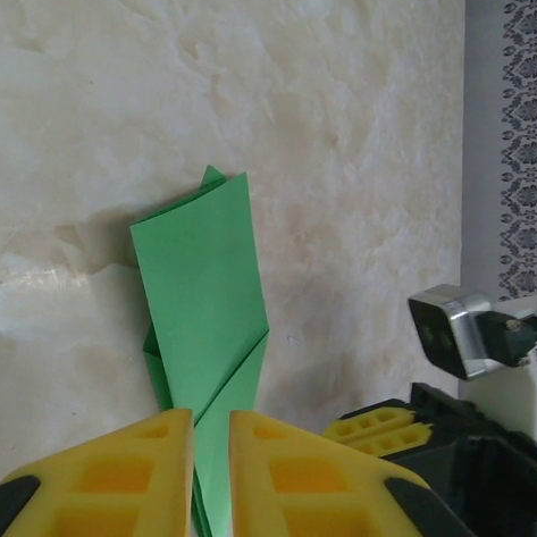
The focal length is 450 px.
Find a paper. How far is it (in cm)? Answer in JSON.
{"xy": [204, 349], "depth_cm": 22.5}
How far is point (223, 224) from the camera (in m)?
0.23
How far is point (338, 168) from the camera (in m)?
0.34
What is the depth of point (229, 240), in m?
0.24
